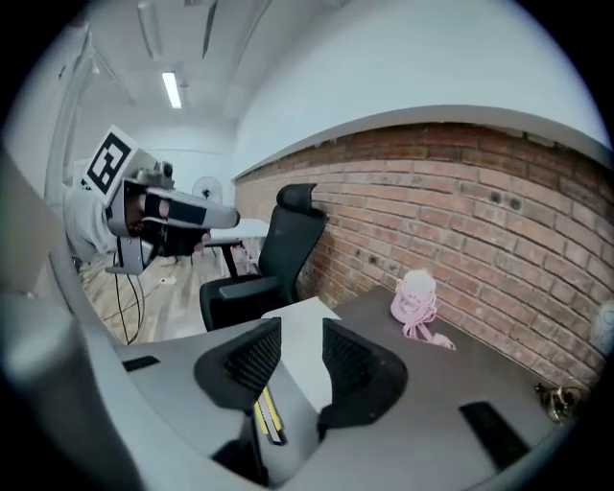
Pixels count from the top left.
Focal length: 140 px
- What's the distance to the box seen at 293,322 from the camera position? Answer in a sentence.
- The box seen at 293,322 lies at roughly 255 millimeters from the camera.
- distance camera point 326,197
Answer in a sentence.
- The distance from the camera to point 326,197 is 836 millimeters.
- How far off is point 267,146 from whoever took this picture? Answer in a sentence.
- Point 267,146 sits 1234 millimeters from the camera.
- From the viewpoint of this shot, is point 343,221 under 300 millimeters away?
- no
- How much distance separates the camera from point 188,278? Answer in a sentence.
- Relative to the camera, point 188,278 sits at a depth of 1521 millimeters.
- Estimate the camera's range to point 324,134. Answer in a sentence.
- Point 324,134 is at a depth of 662 millimeters.
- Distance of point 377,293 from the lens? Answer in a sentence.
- Point 377,293 appears at a camera distance of 513 millimeters.
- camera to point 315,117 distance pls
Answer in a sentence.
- The camera sees point 315,117 at a depth of 658 millimeters.
